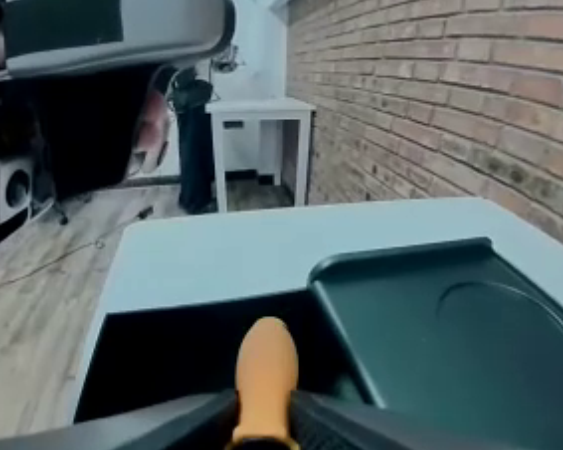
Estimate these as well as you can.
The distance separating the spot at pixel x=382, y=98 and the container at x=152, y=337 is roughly 1088 mm.
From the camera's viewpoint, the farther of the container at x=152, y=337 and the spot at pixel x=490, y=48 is the spot at pixel x=490, y=48.
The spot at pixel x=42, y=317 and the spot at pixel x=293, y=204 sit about 1763 mm from each other.
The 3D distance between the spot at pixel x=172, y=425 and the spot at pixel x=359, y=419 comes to 53 mm.
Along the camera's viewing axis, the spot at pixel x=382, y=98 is 1010 mm out.
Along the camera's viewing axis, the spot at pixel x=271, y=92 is 2400 mm out.
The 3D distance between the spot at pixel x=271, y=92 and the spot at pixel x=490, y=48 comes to 2054 mm.
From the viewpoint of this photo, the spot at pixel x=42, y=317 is 1072 mm away.
